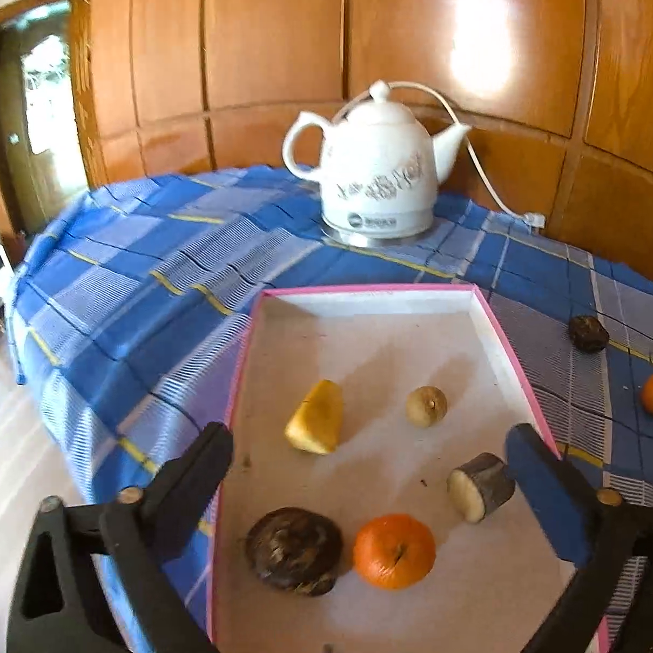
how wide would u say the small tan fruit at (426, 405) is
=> Approximately 2.7 centimetres
